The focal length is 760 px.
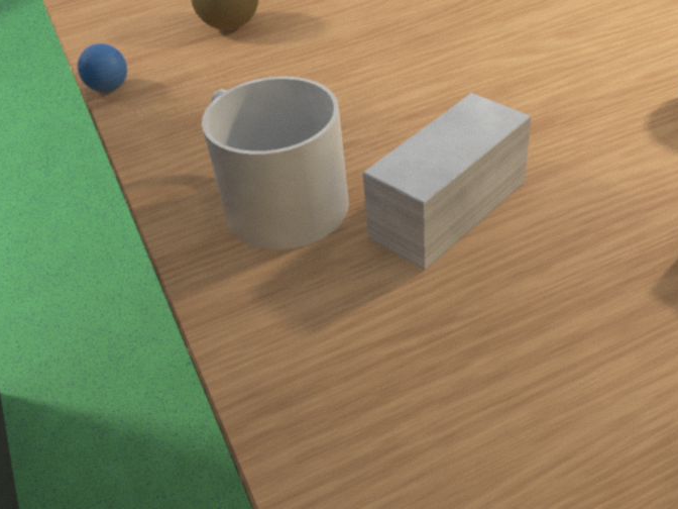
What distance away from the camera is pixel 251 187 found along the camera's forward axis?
19.22 inches

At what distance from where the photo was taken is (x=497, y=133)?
499 mm

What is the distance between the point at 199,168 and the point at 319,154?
15.1 centimetres

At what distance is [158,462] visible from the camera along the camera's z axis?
112.0cm

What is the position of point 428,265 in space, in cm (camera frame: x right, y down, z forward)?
(5.8, 0.7, 49.5)

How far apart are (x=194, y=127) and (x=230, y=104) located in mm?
122

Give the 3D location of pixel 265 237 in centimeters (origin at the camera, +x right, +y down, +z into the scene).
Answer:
(-5.0, -1.1, 51.8)

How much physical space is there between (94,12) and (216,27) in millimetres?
164

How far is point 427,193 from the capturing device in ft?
1.515

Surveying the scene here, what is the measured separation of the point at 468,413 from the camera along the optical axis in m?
0.415

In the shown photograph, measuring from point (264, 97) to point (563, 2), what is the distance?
366mm

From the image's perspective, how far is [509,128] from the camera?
0.502 meters

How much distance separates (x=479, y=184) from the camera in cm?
49.9

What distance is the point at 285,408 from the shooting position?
0.428 m

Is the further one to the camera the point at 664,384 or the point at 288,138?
the point at 288,138

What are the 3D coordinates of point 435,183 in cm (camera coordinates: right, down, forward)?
(5.9, -4.4, 46.8)

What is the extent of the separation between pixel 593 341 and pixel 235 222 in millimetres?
245

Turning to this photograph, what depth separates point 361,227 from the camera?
532 millimetres

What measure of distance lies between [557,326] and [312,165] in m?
0.181
